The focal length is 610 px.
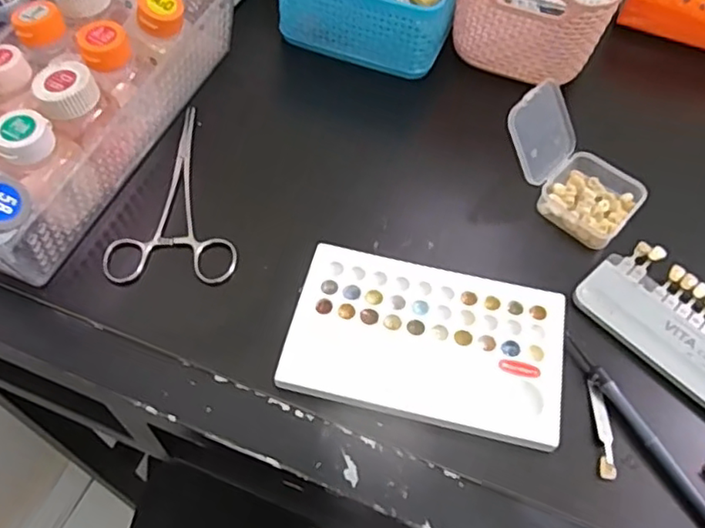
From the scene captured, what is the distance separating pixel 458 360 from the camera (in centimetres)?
34.7

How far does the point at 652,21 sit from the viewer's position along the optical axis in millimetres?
501

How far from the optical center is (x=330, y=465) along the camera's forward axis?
1.045 feet

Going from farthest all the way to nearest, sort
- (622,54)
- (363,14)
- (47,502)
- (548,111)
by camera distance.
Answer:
(47,502) → (622,54) → (363,14) → (548,111)

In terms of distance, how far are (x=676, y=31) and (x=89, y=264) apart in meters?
0.479

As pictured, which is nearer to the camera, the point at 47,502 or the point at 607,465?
the point at 607,465

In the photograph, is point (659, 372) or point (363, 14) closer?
point (659, 372)

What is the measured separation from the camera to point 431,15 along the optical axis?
17.33 inches

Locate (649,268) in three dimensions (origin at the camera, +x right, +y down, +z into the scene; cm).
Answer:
(18.7, 0.3, 39.2)

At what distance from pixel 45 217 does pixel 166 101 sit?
0.124 m

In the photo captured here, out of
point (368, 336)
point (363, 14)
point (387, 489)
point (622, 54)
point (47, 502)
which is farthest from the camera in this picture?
point (47, 502)

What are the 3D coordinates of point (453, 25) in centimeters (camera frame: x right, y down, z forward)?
(7.9, -18.7, 48.2)

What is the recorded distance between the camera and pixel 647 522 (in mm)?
312

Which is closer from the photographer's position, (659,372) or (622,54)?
(659,372)

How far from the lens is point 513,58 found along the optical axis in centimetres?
46.1

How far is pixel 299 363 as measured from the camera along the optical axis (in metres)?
0.342

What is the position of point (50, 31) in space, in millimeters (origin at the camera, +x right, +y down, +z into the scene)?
(-192, -148, 386)

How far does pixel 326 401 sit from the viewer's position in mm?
340

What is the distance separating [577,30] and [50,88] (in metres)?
0.343

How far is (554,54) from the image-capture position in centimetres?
44.6

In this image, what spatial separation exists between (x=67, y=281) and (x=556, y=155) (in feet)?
1.076

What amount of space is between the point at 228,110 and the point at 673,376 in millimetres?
349

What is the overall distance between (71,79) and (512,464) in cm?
33.2
